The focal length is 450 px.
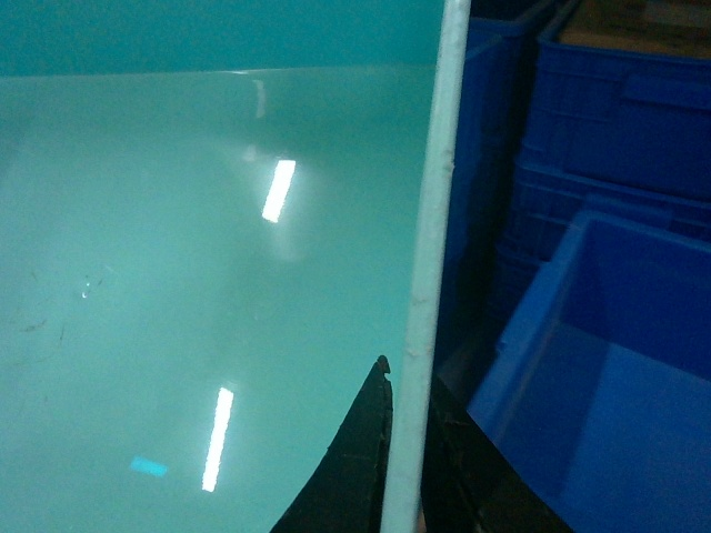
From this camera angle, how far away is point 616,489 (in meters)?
0.451

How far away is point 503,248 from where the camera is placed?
716mm

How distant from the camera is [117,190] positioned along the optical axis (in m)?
0.195

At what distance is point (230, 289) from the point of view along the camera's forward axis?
17.2 centimetres

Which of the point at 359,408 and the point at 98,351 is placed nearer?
the point at 359,408

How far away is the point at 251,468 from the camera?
5.88 inches

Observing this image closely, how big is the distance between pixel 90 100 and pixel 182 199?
0.076 meters

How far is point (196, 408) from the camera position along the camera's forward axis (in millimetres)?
161

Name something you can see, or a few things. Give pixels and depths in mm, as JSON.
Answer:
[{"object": "royal-blue smooth tub", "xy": [621, 389], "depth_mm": 493}]

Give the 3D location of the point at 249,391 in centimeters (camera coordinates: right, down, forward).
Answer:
(-4.1, 4.1, 15.8)

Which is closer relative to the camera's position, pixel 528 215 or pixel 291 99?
pixel 291 99

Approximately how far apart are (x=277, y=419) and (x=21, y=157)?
7.01 inches

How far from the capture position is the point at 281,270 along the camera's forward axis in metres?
0.170

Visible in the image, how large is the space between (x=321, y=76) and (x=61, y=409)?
0.168 m

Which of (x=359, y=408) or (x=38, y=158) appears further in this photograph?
(x=38, y=158)

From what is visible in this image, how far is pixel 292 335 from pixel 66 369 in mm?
95

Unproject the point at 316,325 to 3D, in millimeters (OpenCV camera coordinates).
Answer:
(-17, 18, 160)

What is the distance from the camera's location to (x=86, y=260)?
189mm
